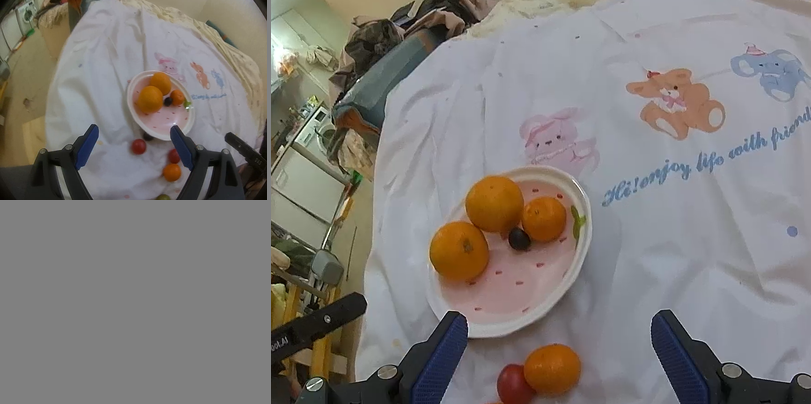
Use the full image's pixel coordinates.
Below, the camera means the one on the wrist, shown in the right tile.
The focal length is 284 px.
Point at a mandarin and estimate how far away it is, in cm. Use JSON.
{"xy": [545, 218], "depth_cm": 26.5}
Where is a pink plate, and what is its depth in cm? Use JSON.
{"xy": [525, 297], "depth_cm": 26.2}
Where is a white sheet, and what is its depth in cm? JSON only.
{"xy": [731, 256], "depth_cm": 19.5}
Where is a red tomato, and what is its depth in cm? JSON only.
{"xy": [514, 386], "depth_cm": 20.3}
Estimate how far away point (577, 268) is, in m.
0.226
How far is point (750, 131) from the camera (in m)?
0.226
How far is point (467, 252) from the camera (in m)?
0.265
